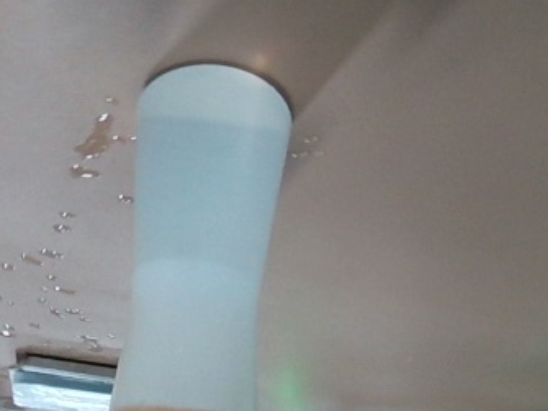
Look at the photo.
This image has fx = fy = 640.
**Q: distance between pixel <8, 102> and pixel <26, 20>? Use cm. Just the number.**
6.1

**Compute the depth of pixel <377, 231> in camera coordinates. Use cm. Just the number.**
39.6

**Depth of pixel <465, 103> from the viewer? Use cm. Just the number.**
28.3

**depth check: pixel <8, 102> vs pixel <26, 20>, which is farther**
pixel <8, 102>

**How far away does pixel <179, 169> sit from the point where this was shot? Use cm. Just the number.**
25.1

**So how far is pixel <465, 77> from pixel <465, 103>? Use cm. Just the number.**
1.7

